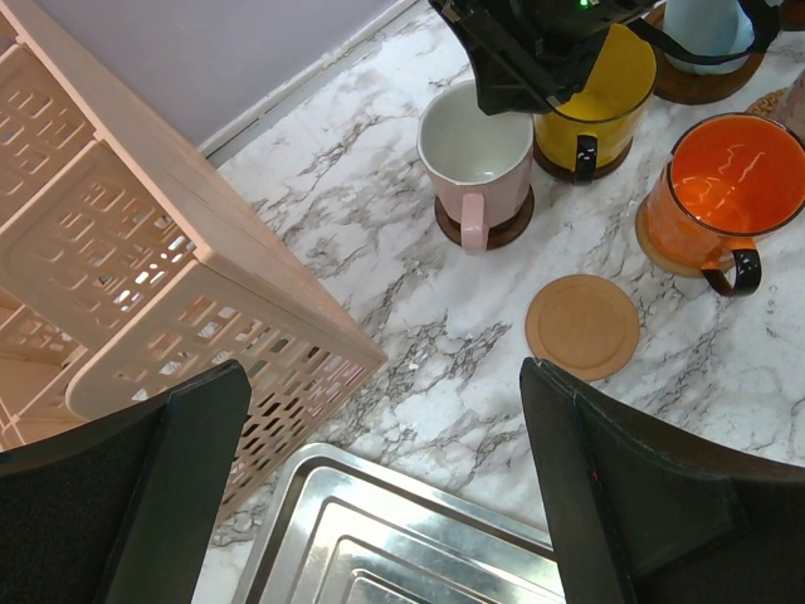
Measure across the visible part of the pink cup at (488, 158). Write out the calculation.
True span ≈ 7.4 cm
Opposite edges: (434, 185), (532, 138)
Apparent span = √((532 - 434)² + (185 - 138)²) = 109 px
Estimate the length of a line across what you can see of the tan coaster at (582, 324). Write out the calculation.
True span ≈ 8.8 cm
Opposite edges: (535, 298), (633, 350)
Apparent span = √((633 - 535)² + (350 - 298)²) = 111 px
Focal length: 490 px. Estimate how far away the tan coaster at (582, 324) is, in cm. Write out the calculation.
Depth = focal length · true span / apparent span = 490 · 8.8 / 111 = 38.8 cm
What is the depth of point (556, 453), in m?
0.116
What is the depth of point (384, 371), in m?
0.439
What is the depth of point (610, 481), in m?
0.087
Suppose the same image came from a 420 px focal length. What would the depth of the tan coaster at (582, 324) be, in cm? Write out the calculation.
Depth = focal length · true span / apparent span = 420 · 8.8 / 111 = 33.3 cm
